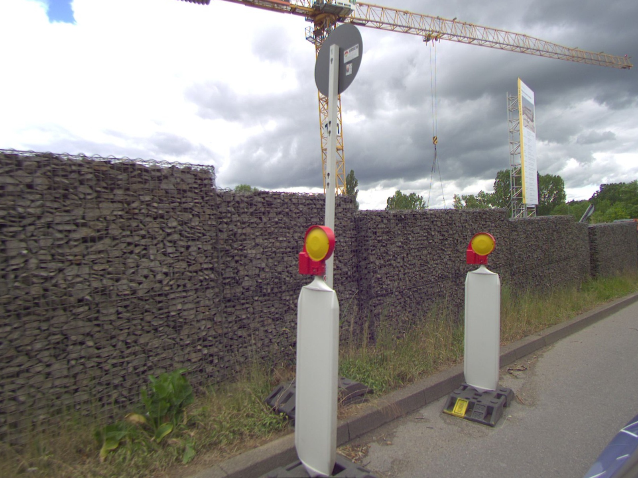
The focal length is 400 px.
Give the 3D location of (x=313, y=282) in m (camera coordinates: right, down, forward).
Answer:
(-0.07, 0.47, 4.43)

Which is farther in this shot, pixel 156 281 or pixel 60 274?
pixel 156 281

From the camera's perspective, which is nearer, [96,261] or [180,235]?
[96,261]

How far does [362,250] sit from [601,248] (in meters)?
10.1

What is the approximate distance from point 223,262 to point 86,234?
1202mm

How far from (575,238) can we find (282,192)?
879 centimetres

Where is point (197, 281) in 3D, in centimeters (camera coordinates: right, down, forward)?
(-103, 34, 333)

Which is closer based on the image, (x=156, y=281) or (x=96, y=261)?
(x=96, y=261)

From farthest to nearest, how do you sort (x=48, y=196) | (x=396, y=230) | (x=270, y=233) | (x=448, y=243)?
(x=448, y=243), (x=396, y=230), (x=270, y=233), (x=48, y=196)

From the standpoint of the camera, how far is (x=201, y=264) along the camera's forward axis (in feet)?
11.0

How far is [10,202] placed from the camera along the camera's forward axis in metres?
2.49

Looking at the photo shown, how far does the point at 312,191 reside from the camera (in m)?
4.48

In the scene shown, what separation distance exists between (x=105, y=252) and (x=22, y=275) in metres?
0.51

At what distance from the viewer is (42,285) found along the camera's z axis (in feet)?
8.53

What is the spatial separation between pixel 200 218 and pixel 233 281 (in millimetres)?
734

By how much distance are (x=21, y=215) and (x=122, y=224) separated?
614mm

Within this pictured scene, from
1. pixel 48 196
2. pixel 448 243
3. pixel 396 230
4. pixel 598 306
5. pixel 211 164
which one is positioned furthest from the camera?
pixel 598 306

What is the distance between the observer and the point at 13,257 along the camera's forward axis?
2.51 m

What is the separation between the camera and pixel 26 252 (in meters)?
2.55

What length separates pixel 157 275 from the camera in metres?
3.13

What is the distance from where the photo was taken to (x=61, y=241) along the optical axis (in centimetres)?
266

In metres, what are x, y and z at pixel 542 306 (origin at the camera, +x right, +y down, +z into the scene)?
(3.95, 1.14, 7.05)

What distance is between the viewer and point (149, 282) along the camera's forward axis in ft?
10.00
